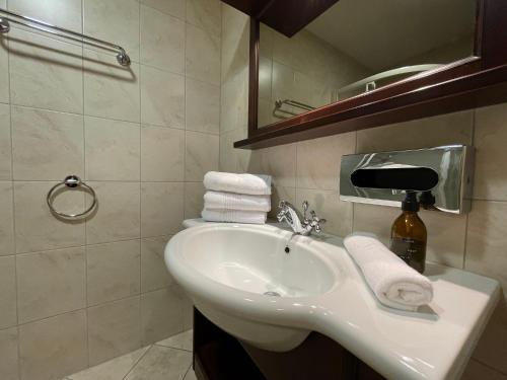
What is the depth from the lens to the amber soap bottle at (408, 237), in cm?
44.2
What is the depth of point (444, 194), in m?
0.51
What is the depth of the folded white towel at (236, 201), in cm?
87.9
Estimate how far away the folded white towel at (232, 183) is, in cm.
87.6
